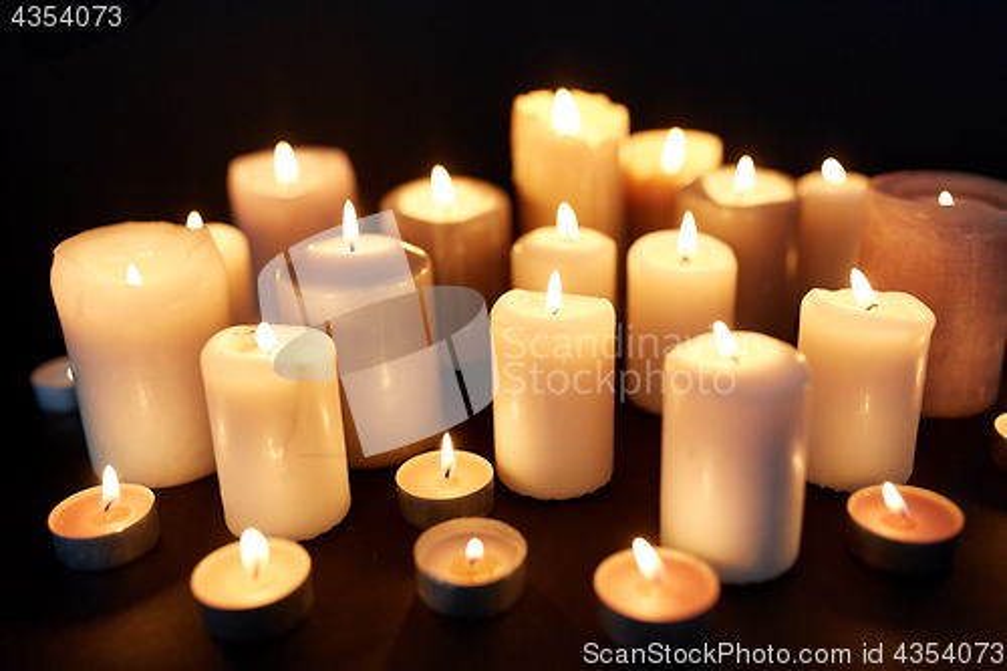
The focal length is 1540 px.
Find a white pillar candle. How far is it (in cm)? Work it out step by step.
Location: (141, 345)
Endpoints: (131, 224), (154, 486)
Size in pixels = sqrt((154 - 131)**2 + (486 - 224)**2) = 263 px
Actual size ~ 9.6 cm
Depth = focal length * actual size / size in pixels = 1540 * 9.6 / 263 = 56.2 cm
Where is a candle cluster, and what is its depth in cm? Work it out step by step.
Location: (548, 363)
Endpoints: (57, 379), (999, 331)
Size in pixels = sqrt((999 - 57)**2 + (379 - 331)**2) = 943 px
Actual size ~ 34.2 cm
Depth = focal length * actual size / size in pixels = 1540 * 34.2 / 943 = 55.9 cm
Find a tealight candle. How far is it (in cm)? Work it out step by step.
Location: (655, 597)
Endpoints: (595, 587), (715, 603)
Size in pixels = sqrt((715 - 595)**2 + (603 - 587)**2) = 121 px
Actual size ~ 3.8 cm
Depth = focal length * actual size / size in pixels = 1540 * 3.8 / 121 = 48.4 cm
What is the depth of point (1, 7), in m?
0.69
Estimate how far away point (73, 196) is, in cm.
73.7
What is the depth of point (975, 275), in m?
0.58
